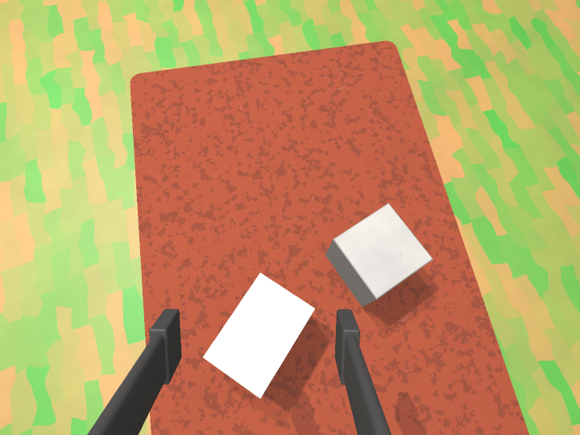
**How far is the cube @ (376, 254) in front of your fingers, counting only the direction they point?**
10.4 cm forward.

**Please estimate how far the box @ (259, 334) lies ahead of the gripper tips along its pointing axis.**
Looks like 8.0 cm.

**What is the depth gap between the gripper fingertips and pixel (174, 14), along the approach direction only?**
That'd be 27.9 cm.

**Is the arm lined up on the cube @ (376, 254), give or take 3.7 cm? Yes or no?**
No

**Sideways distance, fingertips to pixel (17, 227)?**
Something like 20.7 cm left.

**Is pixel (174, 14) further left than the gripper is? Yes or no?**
Yes

